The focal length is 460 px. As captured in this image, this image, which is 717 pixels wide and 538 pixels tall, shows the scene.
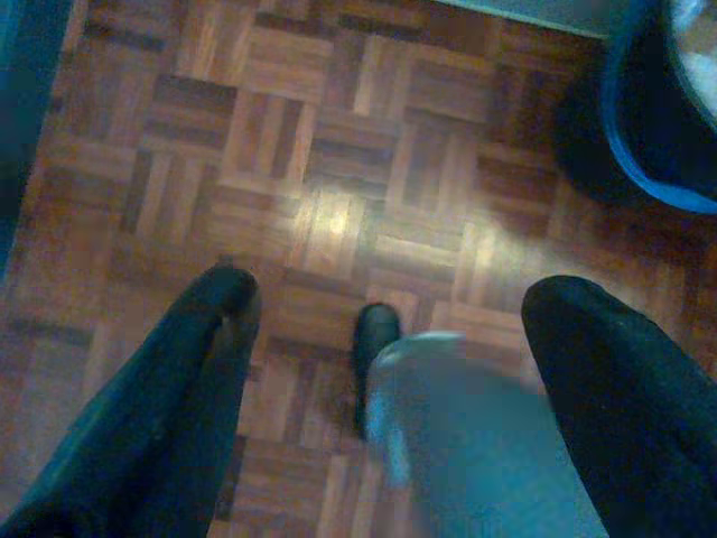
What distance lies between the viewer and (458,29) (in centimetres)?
65.5

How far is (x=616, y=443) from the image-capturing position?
69mm

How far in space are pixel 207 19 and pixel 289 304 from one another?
0.415 meters

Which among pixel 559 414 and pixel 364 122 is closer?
pixel 559 414

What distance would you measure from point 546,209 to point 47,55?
2.358 feet

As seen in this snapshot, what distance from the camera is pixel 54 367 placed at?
2.006 ft

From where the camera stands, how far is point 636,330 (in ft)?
0.236

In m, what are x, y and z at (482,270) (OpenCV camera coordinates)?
(0.173, 0.005, 0.656)

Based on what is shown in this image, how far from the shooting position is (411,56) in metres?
0.653

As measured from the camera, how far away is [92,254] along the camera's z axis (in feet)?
2.038

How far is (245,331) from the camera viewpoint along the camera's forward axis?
8.8 cm

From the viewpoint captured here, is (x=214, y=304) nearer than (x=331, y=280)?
Yes

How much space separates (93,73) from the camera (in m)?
0.630

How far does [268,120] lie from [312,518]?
552mm

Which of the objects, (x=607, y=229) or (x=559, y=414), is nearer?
(x=559, y=414)

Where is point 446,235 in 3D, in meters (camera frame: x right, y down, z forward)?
(0.121, -0.044, 0.654)

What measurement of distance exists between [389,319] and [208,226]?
0.279 meters

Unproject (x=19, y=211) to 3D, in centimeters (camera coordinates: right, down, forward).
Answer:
(-47.0, -7.6, 62.3)

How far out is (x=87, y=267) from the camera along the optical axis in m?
0.620

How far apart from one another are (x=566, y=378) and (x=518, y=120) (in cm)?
64.9

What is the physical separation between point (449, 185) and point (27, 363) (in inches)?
24.73
